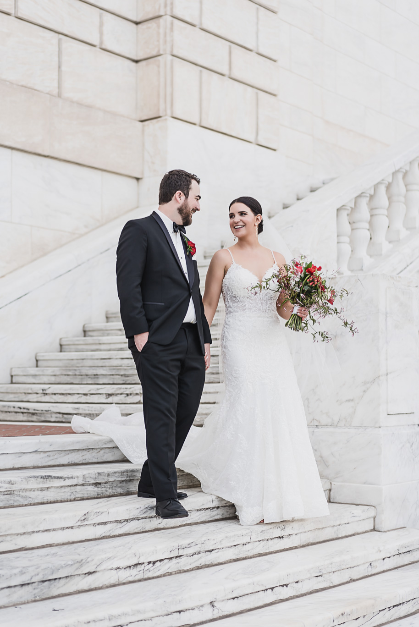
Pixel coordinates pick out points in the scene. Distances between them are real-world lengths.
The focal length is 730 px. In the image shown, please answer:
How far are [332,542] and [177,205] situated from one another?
2.25 m

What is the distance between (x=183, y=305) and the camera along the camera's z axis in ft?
13.2

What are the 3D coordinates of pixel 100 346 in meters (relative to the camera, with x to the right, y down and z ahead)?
(-1.06, 0.32, 7.17)

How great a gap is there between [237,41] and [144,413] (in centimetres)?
748

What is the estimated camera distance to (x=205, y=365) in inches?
166

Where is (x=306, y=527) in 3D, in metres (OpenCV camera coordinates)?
(0.58, 1.28, 4.38)

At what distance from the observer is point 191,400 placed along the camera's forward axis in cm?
412

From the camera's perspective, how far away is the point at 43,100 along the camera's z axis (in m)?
8.19

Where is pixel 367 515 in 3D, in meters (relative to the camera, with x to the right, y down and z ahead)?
(1.05, 1.34, 4.88)

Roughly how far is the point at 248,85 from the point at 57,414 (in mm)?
6206

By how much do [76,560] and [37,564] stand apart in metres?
0.18

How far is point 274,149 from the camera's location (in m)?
10.6

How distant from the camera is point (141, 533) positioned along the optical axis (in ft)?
12.7

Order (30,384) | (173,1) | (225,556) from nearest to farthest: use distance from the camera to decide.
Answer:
(225,556), (30,384), (173,1)

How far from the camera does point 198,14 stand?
9.45 metres

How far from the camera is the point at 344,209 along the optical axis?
7.00 metres

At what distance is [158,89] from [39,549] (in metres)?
6.86

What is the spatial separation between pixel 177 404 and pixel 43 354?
11.2ft

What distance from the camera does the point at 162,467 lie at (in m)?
3.90

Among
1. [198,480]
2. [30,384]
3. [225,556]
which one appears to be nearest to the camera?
[225,556]

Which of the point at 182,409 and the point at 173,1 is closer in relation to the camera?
the point at 182,409

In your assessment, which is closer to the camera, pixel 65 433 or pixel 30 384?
pixel 65 433

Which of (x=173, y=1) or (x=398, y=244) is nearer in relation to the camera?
(x=398, y=244)
